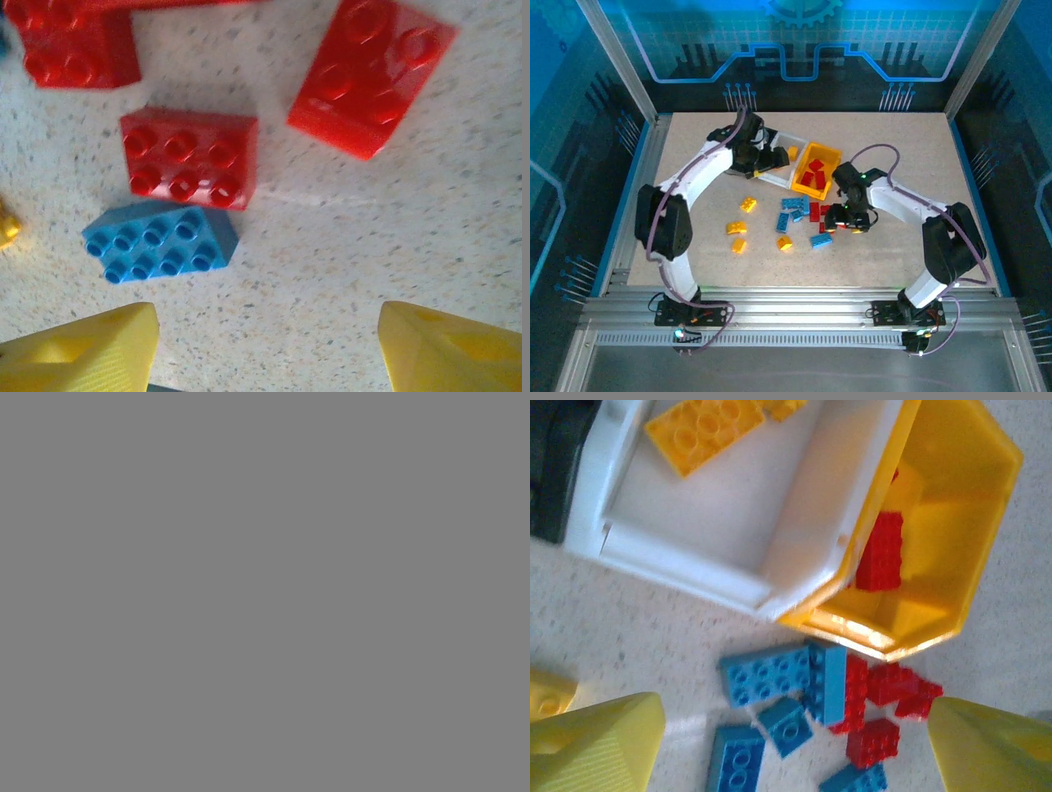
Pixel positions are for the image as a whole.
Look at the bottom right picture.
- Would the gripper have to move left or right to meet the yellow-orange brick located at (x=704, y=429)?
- left
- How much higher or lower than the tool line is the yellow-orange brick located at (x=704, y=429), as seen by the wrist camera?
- 7.5 centimeters up
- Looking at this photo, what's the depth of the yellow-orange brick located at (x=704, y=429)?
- 17.8 centimeters
